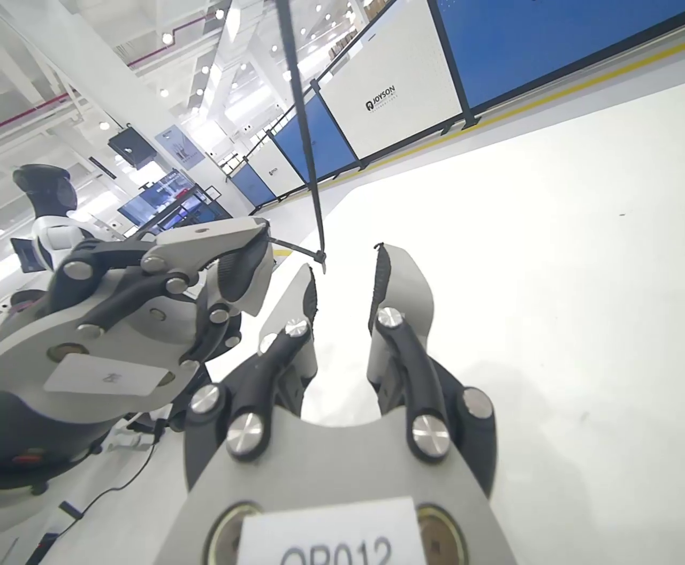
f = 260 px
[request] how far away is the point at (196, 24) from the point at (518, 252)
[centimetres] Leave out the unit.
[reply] 745.9
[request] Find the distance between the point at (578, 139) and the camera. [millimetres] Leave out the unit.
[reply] 301
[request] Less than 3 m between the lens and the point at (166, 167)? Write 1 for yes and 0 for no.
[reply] 0
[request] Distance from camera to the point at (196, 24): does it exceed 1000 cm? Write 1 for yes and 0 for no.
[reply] 0
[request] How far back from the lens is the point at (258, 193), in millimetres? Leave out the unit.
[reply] 4771
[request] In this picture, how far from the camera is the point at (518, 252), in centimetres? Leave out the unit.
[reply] 24.1
